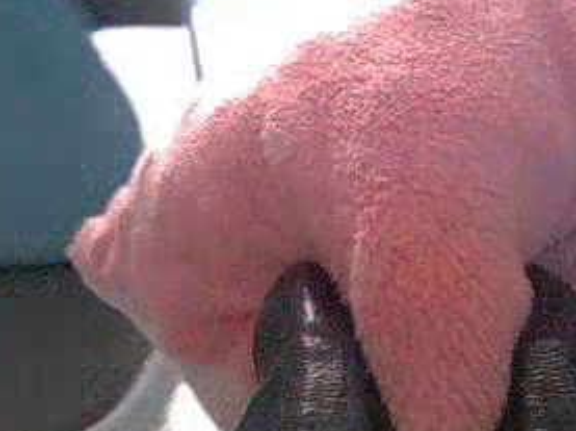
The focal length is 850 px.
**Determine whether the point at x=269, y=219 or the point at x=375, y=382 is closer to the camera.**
the point at x=375, y=382

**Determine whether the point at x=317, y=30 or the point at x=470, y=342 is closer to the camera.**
the point at x=470, y=342

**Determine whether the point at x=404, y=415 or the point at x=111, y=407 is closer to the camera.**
the point at x=404, y=415

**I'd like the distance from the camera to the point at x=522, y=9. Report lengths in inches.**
3.8 inches

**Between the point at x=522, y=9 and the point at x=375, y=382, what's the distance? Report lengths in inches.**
2.0 inches

